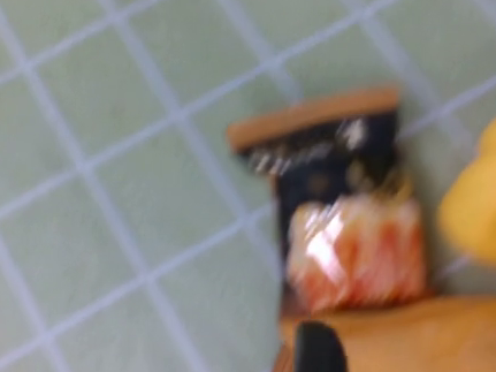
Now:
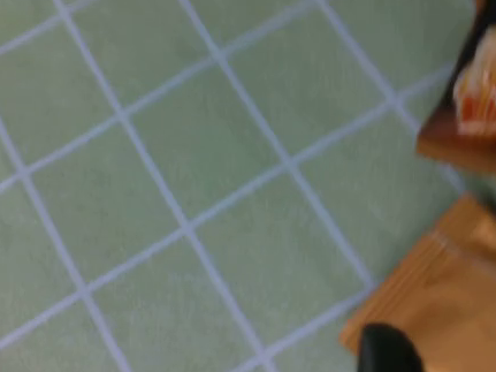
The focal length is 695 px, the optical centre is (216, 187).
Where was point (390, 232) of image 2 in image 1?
[235, 346]
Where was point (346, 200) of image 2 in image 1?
[197, 315]
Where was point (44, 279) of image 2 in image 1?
out of view
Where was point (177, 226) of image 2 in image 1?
[36, 334]
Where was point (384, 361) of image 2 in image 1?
on the gripper
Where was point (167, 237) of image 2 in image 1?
[24, 348]
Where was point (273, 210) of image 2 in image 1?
[129, 322]
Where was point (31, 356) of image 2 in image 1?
out of view
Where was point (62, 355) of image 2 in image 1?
out of view
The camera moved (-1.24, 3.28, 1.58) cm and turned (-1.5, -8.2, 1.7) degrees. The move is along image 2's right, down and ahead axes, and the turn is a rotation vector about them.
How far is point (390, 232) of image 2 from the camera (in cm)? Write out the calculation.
In image 1: (235, 346)
Lens distortion: small
Corrected for the turn = (235, 346) rotated by (1.5, 8.2, -1.7) degrees = (340, 327)
Disparity in y = 327 - 232 = 95 px
Pixels from centre = 327 - 187 = 140 px
Depth = (focal length * move down - pixels from centre * move ahead) / disparity = (695 * 3.28 - 140 * 1.58) / 95 = (2279.6 - 221.2) / 95 = 2058.4 / 95 = 21.7 cm
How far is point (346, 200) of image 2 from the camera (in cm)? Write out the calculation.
In image 1: (197, 315)
Lens distortion: small
Corrected for the turn = (197, 315) rotated by (1.5, 8.2, -1.7) degrees = (300, 296)
Disparity in y = 296 - 200 = 96 px
Pixels from centre = 296 - 187 = 109 px
Depth = (focal length * move down - pixels from centre * move ahead) / disparity = (695 * 3.28 - 109 * 1.58) / 96 = (2279.6 - 172.22) / 96 = 2107.38 / 96 = 22.0 cm
